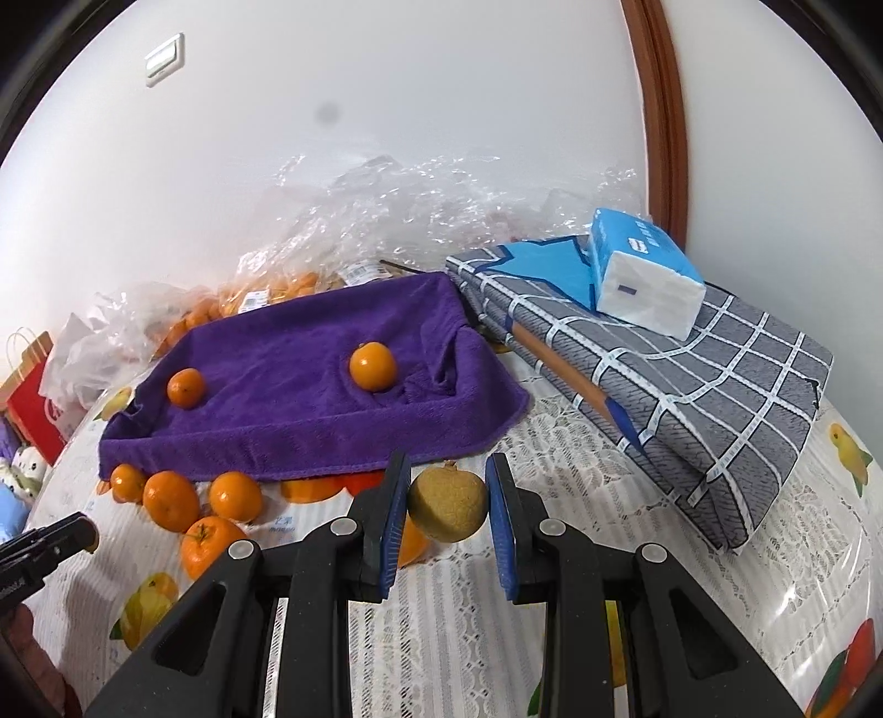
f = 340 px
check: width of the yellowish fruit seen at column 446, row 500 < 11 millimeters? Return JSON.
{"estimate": false}
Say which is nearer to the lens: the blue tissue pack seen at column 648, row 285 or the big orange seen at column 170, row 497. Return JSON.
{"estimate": "big orange"}
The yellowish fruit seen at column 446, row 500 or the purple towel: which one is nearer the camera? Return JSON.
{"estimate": "yellowish fruit"}
